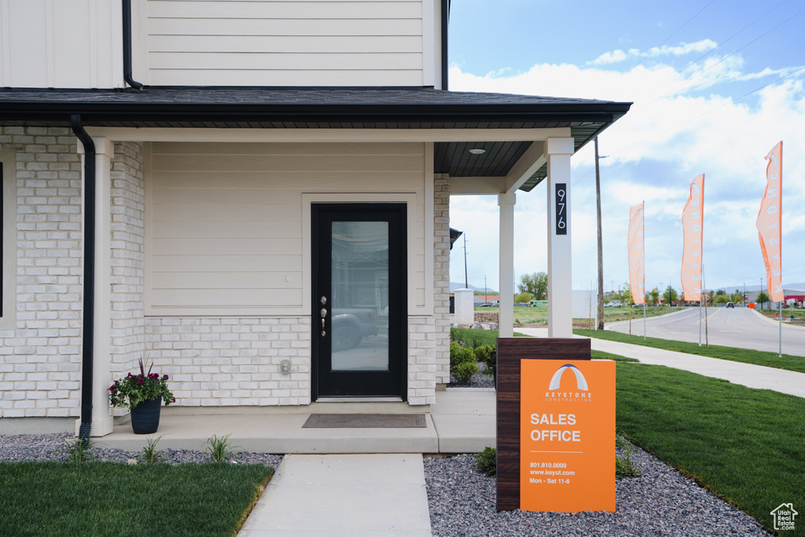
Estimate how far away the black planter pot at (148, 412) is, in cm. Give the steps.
Edges: (145, 400), (145, 434)
Actual span ~ 31.5 cm
Apparent span = 434 - 400 = 34 px
Focal length ~ 540 px
Depth = focal length * actual span / apparent span = 540 * 31.5 / 34 = 500.3 cm
